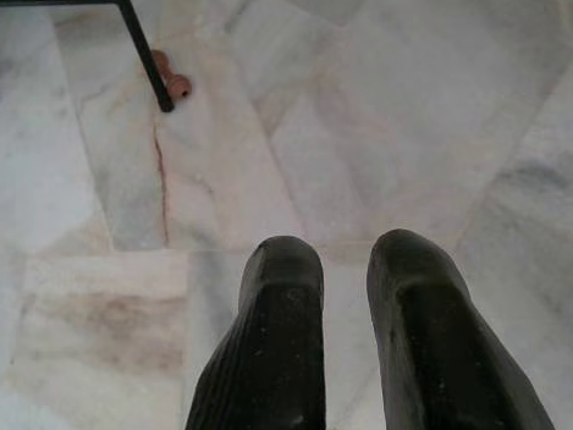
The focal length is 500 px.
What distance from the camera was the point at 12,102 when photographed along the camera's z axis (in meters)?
0.970

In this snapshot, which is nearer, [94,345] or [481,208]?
[481,208]

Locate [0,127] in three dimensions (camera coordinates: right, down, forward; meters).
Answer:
(-0.541, -0.165, 0.966)

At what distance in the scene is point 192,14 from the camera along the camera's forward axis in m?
0.883

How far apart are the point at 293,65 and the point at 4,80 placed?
59.1 centimetres

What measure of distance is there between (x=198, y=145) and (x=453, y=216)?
1.367 ft

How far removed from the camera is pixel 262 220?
748 millimetres

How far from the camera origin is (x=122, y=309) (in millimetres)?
793

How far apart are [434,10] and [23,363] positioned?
0.876 m

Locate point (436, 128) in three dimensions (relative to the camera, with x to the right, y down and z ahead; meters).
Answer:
(0.214, -0.123, 0.698)

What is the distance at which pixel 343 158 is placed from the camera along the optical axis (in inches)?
28.72

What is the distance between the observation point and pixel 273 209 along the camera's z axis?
2.449 feet

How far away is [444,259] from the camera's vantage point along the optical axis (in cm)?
8.3

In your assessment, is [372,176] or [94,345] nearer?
[372,176]

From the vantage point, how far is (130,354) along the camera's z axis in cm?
77.0

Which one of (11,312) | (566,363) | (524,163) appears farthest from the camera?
(11,312)

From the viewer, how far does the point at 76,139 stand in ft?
2.953

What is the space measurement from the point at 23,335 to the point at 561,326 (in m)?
0.825

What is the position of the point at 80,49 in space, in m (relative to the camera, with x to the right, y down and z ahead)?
(-0.383, -0.307, 0.944)

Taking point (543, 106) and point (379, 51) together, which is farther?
point (379, 51)

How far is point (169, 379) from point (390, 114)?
51.2 cm

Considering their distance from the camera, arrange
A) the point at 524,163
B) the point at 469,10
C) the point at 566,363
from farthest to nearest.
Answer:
the point at 469,10 > the point at 524,163 > the point at 566,363

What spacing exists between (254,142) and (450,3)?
1.222 feet
